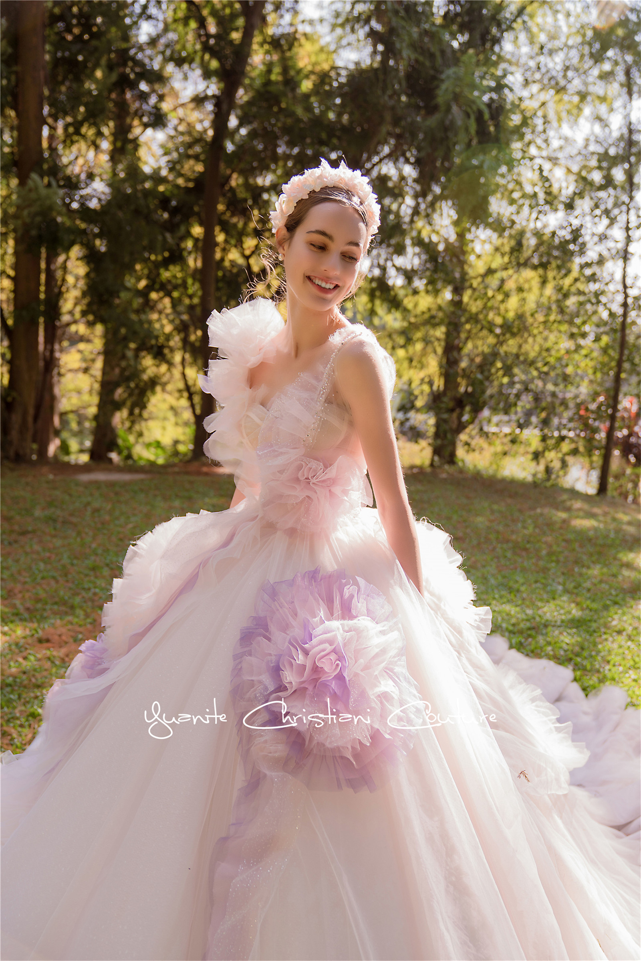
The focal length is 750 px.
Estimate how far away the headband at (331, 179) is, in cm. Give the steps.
Edges: (270, 212), (380, 211)
Actual size ≈ 20.0 cm
Apparent size = √((380 - 270)² + (212 - 211)²) = 110 px
Distance from the camera = focal length · actual size / apparent size = 750 · 20.0 / 110 = 136.4 cm
